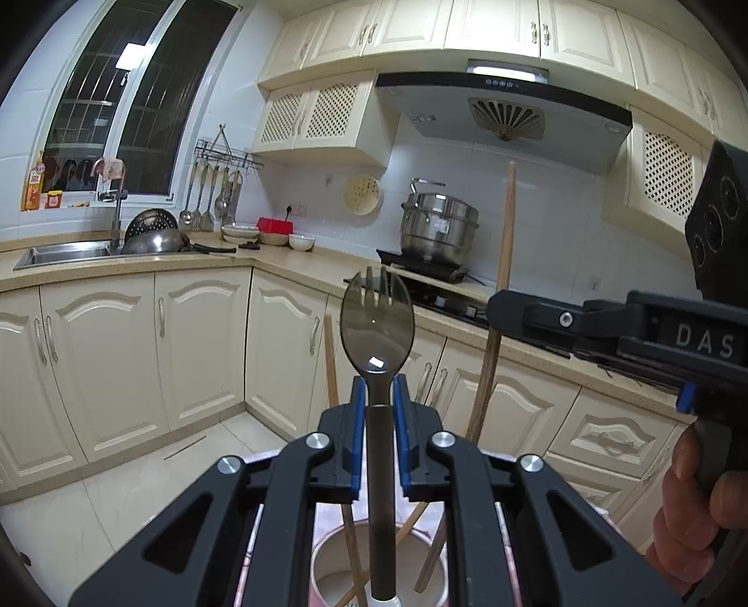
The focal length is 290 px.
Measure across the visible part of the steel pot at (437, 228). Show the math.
True size ~ 27.0 cm
Edge pixels: (403, 212), (474, 235)
Apparent size = sqrt((474 - 403)**2 + (235 - 212)**2) = 75 px
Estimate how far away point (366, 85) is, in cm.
100.8
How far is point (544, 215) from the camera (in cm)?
105.9
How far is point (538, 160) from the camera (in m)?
1.02
